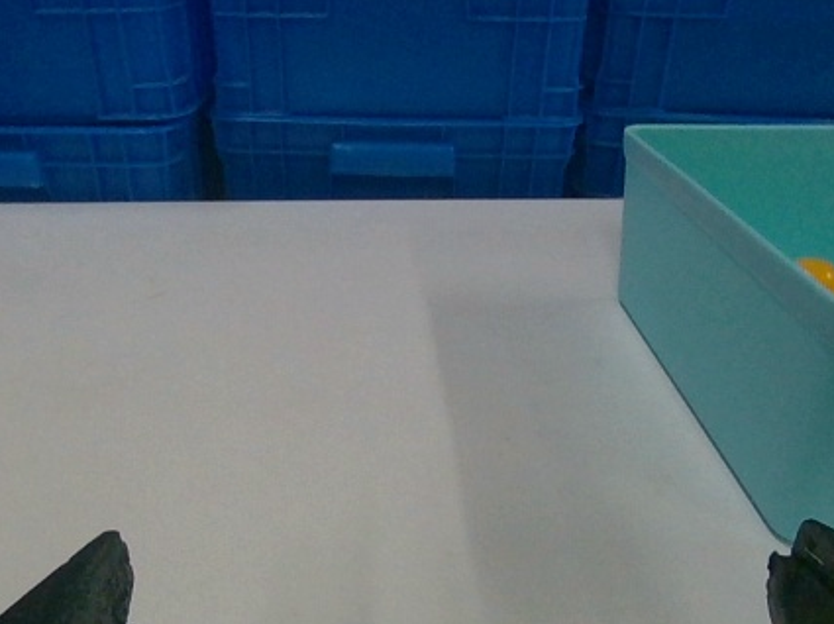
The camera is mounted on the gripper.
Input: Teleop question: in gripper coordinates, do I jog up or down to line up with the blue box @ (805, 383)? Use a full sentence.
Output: In the gripper's own frame, pointing straight at the blue box @ (805, 383) requires the gripper to move down.
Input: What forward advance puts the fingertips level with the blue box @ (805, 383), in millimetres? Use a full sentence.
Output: Along the tool axis, the blue box @ (805, 383) sits beyond the tool tip by 153 mm.
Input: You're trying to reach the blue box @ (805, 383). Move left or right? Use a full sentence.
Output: To line up with the blue box @ (805, 383), the gripper must shift right.
